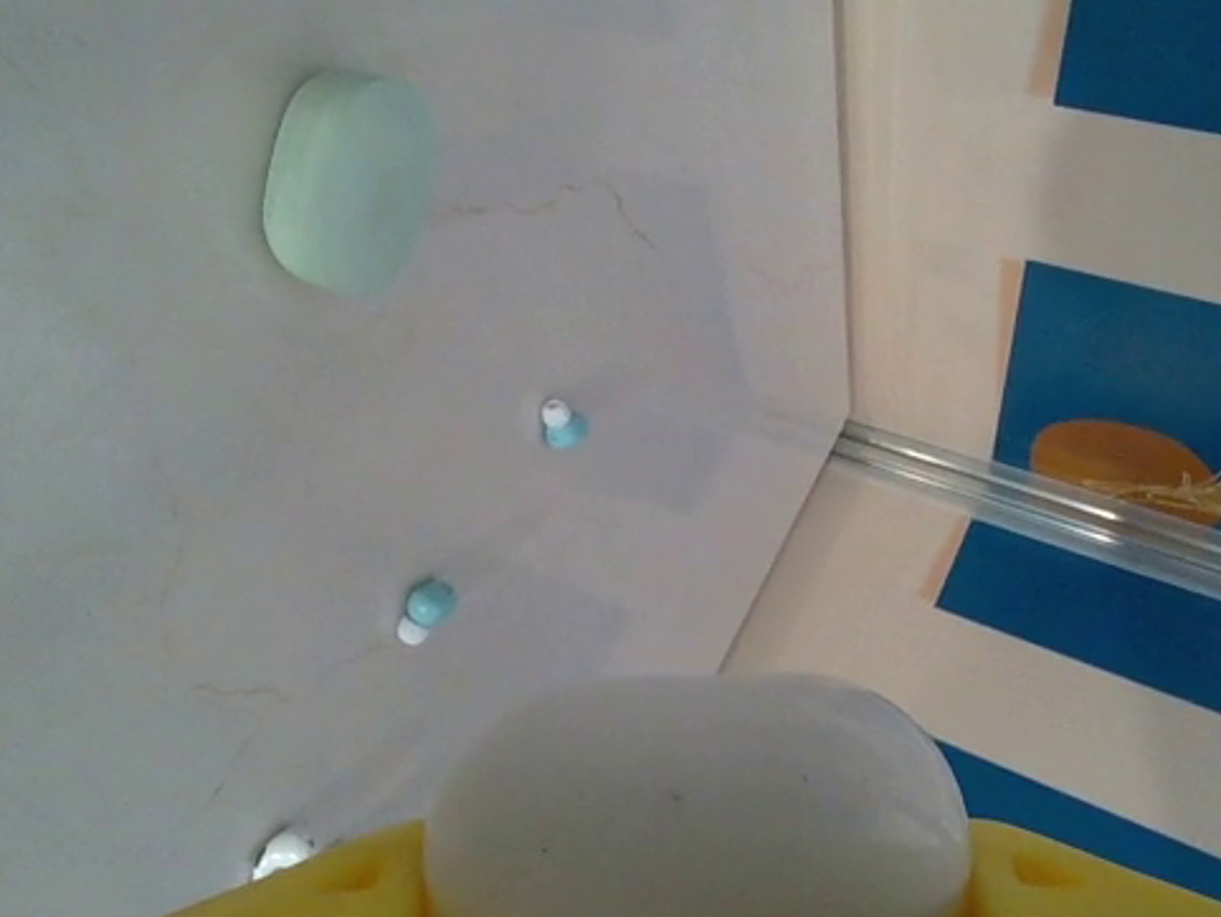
Reading the photo row by row from the bottom, which of the teal earbud at [558, 426] or the teal-and-white earbud at [421, 609] would you reach first?
(A) the teal-and-white earbud
(B) the teal earbud
(A)
If the teal-and-white earbud at [421, 609] were pushed directly away from the centre of the photo, which way would it move in the image, right or left?
(A) left
(B) right
(A)
A caption banner slides in from one edge of the photo. From which edge, top or bottom, must it come to cover the teal-and-white earbud at [421, 609] before the teal earbud at [558, 426]?
(A) top
(B) bottom
(B)
